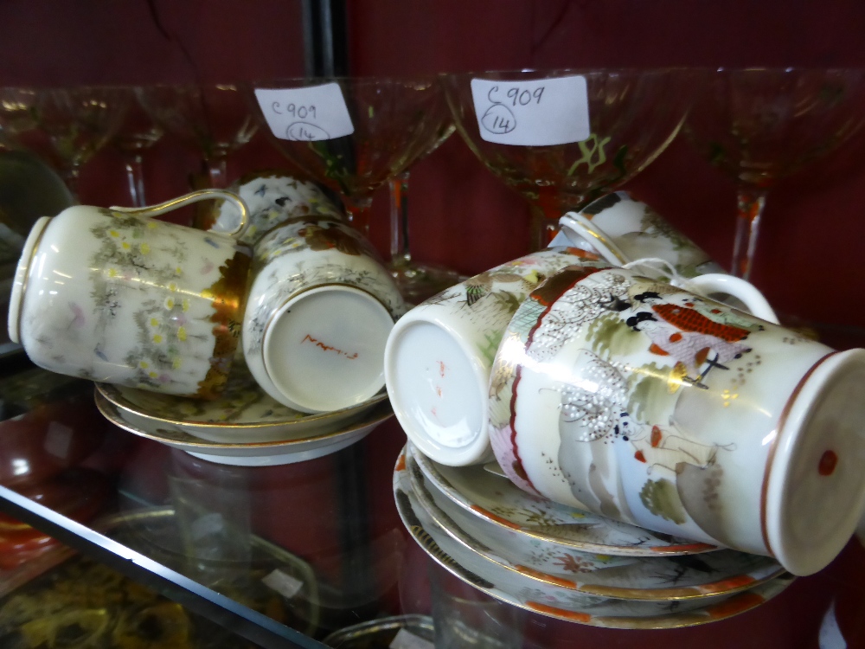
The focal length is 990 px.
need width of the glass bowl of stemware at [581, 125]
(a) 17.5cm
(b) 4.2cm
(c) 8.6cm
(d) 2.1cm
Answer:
c
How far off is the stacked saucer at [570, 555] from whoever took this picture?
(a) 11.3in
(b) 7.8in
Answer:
a
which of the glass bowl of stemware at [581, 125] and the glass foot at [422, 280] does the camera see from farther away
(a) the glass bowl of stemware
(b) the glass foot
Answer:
b
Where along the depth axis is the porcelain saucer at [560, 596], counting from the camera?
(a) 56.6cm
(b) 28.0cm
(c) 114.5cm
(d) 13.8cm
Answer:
b
